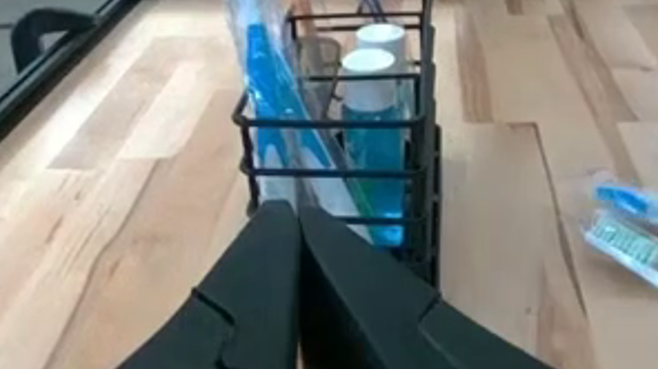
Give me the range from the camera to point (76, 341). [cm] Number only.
33.3
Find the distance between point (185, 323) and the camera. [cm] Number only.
6.9
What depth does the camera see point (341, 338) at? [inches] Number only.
3.2
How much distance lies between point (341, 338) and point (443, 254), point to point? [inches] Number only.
11.9
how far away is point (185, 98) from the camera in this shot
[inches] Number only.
20.8
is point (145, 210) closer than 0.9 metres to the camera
Yep.
